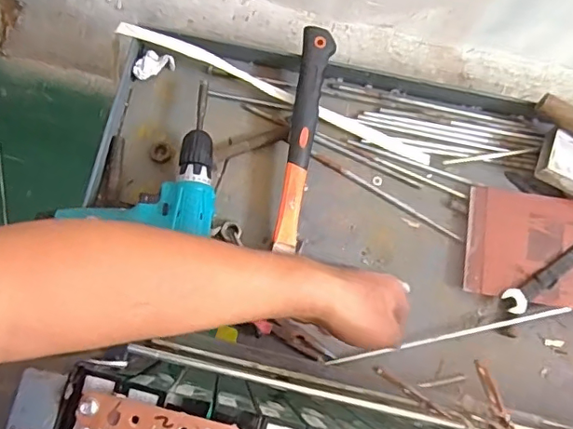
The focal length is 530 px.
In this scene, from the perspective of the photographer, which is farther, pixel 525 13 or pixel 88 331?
pixel 525 13

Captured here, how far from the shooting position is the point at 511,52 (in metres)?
1.314

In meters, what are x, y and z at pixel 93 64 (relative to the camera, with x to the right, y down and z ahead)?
(-0.522, -0.407, 1.371)

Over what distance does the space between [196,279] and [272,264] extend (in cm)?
6.0

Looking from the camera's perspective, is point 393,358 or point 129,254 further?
point 393,358

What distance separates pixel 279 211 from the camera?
65.5 centimetres

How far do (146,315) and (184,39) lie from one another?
49.7cm

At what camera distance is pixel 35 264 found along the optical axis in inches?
9.70

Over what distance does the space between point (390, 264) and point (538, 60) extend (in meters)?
0.891

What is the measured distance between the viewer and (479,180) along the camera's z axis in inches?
28.17

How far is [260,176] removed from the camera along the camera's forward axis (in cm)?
69.6

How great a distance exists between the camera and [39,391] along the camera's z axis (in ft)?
1.094

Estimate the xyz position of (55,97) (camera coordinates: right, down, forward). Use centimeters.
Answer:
(-63.5, -32.4, 138.2)

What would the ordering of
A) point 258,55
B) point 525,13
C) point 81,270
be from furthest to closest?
1. point 525,13
2. point 258,55
3. point 81,270

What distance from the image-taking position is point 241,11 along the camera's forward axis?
130.9cm

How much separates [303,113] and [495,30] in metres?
0.793

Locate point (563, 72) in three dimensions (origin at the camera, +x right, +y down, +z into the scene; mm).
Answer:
(646, -338, 1329)

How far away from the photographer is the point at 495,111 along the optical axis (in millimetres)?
753

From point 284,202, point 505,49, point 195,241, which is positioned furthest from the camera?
point 505,49

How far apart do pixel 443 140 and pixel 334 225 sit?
185 millimetres

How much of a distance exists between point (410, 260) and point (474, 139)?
0.185 m

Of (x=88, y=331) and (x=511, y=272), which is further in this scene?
(x=511, y=272)

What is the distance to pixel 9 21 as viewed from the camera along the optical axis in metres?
1.364
